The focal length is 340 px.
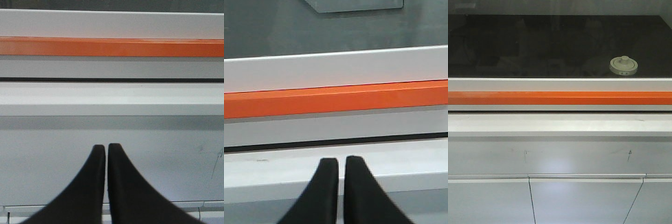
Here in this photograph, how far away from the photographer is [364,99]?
37.0 cm

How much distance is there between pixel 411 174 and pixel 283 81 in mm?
171

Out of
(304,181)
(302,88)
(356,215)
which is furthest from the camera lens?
(302,88)

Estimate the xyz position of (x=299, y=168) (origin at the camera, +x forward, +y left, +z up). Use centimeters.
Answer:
(36.4, 3.9, -5.9)

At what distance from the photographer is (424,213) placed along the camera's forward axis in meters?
0.372

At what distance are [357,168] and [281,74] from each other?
28.1 cm

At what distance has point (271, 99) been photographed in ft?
1.199

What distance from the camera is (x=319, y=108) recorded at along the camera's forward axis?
1.215ft

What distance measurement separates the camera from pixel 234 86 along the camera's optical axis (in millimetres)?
379

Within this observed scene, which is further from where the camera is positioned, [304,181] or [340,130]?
[340,130]

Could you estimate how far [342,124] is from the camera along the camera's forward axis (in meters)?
0.392

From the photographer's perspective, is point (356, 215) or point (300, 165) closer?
point (356, 215)

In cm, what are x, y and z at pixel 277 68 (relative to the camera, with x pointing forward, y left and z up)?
(37.4, 6.4, 4.9)

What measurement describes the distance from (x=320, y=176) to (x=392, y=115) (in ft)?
0.984

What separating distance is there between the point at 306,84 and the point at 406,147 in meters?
0.136

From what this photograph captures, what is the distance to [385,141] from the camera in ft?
1.351

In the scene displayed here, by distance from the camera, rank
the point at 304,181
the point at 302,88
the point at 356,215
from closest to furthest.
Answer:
the point at 356,215
the point at 304,181
the point at 302,88

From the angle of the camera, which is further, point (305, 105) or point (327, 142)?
point (327, 142)

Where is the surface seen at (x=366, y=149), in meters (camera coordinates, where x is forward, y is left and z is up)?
(0.392, -0.035, -0.043)

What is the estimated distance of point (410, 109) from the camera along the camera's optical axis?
393mm

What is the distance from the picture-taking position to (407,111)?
39.4 centimetres

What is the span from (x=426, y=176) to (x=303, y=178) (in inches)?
5.02

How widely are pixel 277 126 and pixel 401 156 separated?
14.4cm
